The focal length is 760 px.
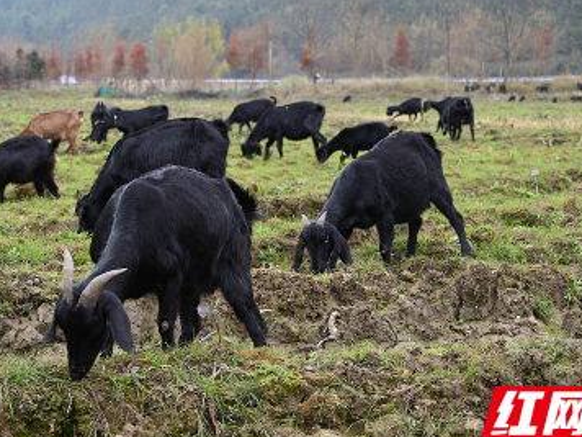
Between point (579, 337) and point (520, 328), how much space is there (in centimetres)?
54

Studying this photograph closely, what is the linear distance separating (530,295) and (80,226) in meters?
5.37

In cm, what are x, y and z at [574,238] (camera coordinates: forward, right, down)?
(1050, 388, 26)

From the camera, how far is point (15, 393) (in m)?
4.84

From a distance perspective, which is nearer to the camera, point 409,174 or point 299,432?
point 299,432

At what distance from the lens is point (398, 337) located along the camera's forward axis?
23.6 ft

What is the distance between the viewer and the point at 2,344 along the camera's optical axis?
23.0 ft

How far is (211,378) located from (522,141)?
67.4 ft

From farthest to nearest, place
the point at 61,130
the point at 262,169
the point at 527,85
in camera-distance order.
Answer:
the point at 527,85
the point at 61,130
the point at 262,169

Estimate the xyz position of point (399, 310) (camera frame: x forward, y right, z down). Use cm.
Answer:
(765, 108, 91)

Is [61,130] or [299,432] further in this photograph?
[61,130]

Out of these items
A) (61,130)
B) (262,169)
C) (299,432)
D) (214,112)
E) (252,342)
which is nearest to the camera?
(299,432)

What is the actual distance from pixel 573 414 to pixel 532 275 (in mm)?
3638

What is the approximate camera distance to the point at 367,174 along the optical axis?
9739 millimetres

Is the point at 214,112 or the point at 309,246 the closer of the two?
the point at 309,246

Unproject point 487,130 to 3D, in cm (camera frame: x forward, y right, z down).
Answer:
(2791, 723, -325)

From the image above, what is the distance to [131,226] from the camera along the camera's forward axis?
19.0 feet

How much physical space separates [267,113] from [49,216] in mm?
10164

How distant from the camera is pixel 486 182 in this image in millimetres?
15665

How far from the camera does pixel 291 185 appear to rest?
1538cm

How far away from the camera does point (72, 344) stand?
5.03 metres

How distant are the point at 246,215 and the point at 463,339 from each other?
236 cm

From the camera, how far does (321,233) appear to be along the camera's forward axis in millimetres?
8920
